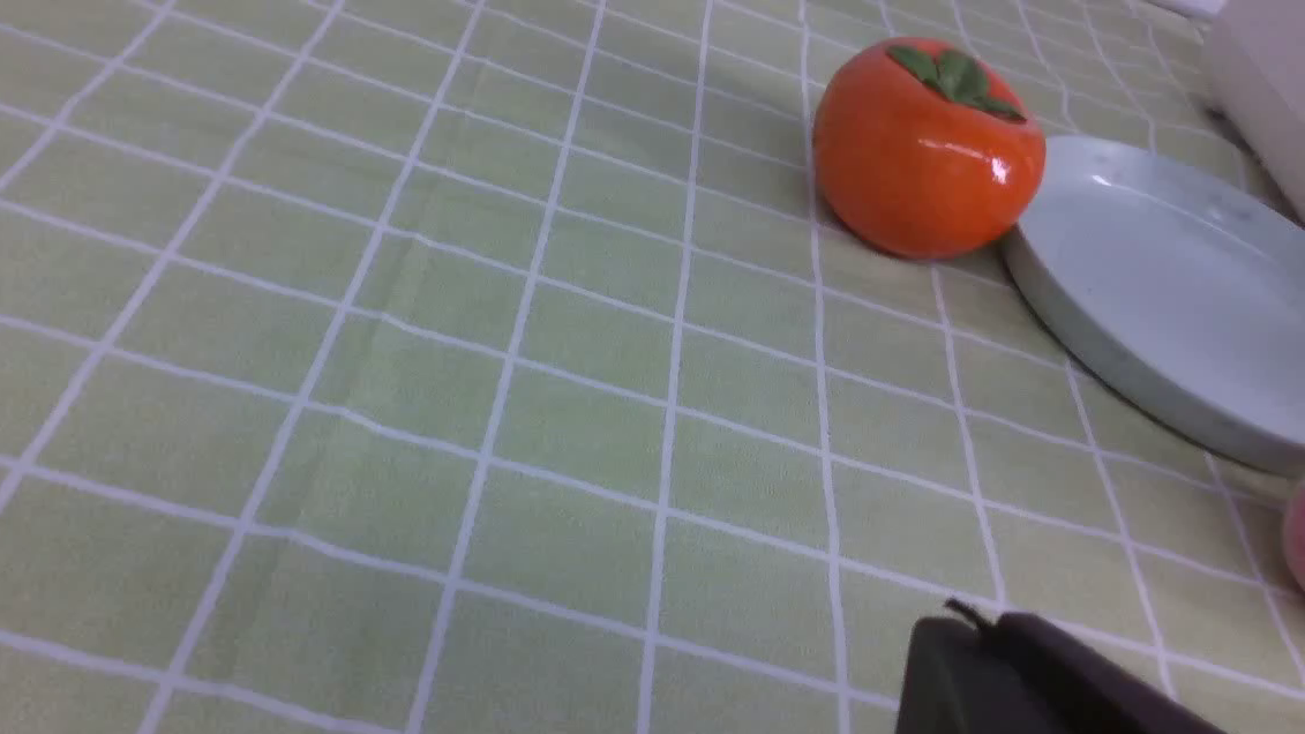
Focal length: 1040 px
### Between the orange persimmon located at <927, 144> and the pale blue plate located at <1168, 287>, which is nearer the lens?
the orange persimmon

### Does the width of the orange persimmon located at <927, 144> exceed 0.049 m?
yep

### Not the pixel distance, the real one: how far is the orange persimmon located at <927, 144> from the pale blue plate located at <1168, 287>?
146 mm

